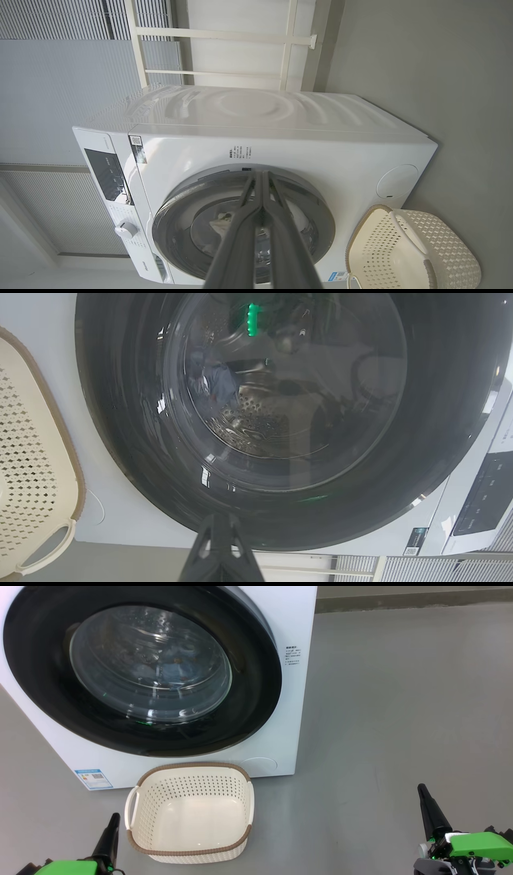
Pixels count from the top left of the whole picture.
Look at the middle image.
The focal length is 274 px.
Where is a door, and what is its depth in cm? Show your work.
Position in the image: (122, 417)
Endpoints: (91, 415), (484, 415)
Apparent size = 484 - 91 = 393 px
Real size: about 45.6 cm
Distance from the camera = focal length * real size / apparent size = 274 * 45.6 / 393 = 31.8 cm
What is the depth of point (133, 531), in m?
0.526
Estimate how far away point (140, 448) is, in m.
0.360
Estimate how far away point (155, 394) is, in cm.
34.8
